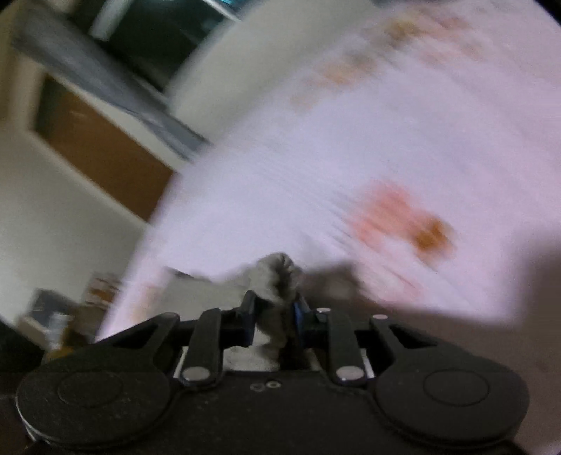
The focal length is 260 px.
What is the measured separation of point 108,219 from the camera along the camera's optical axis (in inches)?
91.44

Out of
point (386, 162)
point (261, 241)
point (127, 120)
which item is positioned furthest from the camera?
point (127, 120)

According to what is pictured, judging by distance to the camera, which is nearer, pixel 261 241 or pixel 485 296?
pixel 485 296

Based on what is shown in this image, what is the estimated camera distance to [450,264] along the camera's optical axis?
0.434ft

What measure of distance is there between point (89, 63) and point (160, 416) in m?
2.228

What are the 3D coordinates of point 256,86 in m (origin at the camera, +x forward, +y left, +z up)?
(1.513, 0.148, 1.022)

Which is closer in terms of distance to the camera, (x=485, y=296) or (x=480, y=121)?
(x=485, y=296)

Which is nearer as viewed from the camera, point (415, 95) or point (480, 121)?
point (480, 121)

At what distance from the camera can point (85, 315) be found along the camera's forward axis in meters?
1.546

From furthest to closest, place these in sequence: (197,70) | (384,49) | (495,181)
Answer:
(197,70) > (384,49) > (495,181)

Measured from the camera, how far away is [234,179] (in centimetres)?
57.8

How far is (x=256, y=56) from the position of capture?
136.0 centimetres

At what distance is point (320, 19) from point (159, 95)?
4.171 feet

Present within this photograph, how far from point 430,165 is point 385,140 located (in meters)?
0.077

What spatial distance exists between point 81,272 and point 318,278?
2.585 meters

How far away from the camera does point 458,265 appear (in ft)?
0.420

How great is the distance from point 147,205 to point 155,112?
1135 mm

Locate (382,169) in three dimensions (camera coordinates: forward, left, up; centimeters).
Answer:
(22.4, -9.6, 6.7)

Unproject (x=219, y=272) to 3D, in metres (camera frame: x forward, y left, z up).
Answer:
(0.363, 0.084, -0.045)

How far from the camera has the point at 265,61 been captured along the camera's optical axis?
1.377 meters

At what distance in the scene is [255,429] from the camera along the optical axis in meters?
0.040

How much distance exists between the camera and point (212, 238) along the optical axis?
467 millimetres

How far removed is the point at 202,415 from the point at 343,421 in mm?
29
